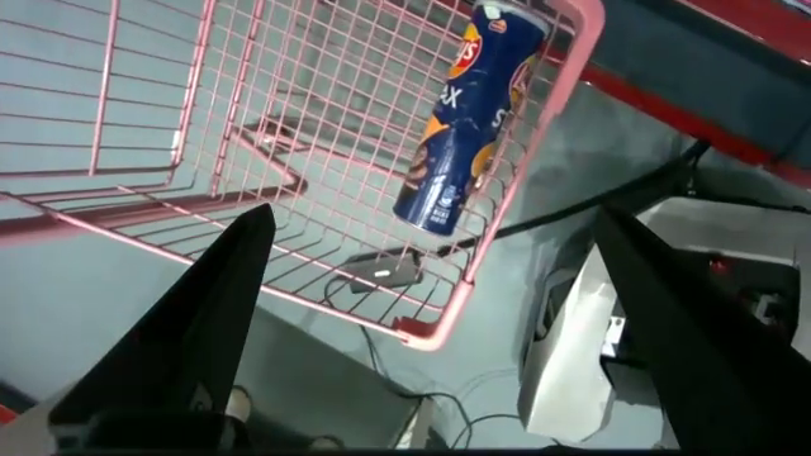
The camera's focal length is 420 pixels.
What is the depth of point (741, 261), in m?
0.784
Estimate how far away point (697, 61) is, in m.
0.810
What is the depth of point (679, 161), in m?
0.913
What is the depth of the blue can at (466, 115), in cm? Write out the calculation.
Actual span ≈ 6.2 cm
Opposite edges: (436, 103), (500, 129)
Apparent span = √((500 - 436)² + (129 - 103)²) = 69 px
Depth = focal length × actual span / apparent span = 420 × 6.2 / 69 = 37.7 cm
